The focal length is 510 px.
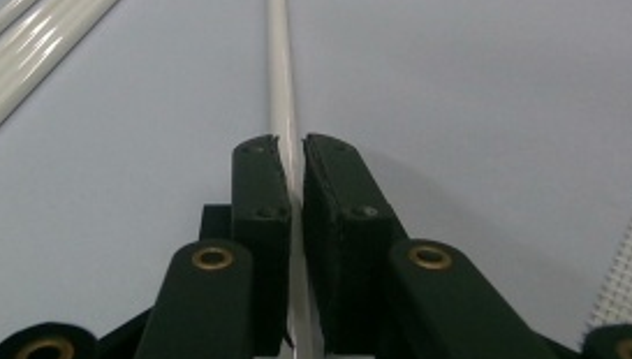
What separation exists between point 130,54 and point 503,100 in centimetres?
10.2

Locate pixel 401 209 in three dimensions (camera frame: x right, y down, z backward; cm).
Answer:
(1.8, 0.6, -11.2)

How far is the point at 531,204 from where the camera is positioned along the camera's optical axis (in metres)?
0.110

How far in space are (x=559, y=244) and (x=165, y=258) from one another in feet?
0.266

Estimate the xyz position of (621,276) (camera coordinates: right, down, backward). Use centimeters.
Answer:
(5.6, 1.8, -10.2)

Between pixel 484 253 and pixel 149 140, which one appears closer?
pixel 484 253

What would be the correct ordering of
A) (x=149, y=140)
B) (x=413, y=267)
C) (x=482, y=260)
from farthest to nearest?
1. (x=149, y=140)
2. (x=482, y=260)
3. (x=413, y=267)

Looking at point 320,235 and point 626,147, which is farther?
point 626,147

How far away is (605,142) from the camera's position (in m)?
0.115

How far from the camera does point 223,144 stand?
0.407ft

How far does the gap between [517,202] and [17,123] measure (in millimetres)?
131

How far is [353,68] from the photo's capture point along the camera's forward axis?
0.430ft

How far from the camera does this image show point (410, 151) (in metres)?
0.118

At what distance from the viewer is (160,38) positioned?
14.5cm

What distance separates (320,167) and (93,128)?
7.5cm

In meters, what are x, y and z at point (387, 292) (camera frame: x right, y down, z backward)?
(0.010, 0.016, -0.074)

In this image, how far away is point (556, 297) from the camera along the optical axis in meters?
0.101

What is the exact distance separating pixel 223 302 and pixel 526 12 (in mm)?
113

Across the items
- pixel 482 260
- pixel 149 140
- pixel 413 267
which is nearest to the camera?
pixel 413 267

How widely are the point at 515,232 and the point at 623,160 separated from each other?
0.028 m

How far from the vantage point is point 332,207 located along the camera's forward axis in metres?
0.079

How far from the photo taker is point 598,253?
10.4cm
